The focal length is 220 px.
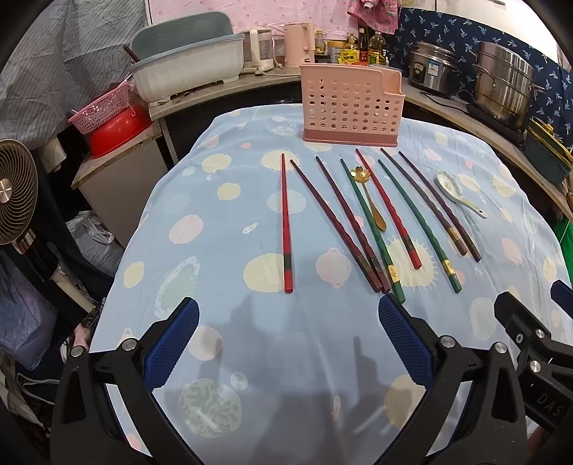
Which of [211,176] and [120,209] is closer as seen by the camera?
[211,176]

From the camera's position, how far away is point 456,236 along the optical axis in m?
0.22

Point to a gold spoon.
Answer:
(371, 202)

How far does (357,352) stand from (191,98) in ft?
2.31

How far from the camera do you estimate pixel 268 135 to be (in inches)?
15.89

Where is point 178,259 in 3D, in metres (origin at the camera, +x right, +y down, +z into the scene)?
(-0.118, 0.030, 0.220)

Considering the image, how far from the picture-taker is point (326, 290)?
194 mm

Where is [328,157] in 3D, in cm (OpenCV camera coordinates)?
(6.7, -12.1, 34.1)

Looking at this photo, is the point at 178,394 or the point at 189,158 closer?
the point at 178,394

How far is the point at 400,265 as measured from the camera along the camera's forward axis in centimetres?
20.3

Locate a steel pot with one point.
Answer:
[505,86]

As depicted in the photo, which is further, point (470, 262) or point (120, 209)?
point (120, 209)

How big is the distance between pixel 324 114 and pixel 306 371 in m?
0.38

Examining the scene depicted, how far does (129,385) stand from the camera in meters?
0.04

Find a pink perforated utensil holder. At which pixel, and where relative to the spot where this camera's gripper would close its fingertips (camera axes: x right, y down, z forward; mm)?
(351, 107), offset (111, -249, 193)

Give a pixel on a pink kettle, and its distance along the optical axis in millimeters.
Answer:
(299,45), 745 millimeters

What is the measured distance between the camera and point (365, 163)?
32.4cm

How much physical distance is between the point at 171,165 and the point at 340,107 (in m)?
0.60

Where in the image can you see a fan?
[16, 193]

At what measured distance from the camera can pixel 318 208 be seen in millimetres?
266

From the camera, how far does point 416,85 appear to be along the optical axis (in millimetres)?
756

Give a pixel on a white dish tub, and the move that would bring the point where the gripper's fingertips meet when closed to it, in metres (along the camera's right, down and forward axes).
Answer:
[186, 75], offset (-0.327, -0.547, 0.399)

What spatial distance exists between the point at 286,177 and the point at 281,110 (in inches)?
10.61
